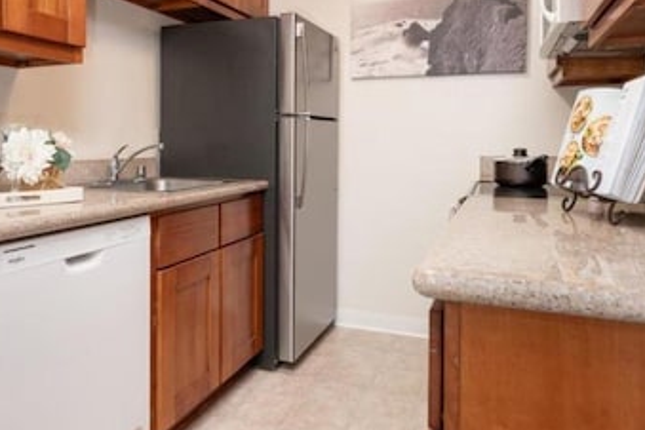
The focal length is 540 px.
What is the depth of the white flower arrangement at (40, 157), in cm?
157.7
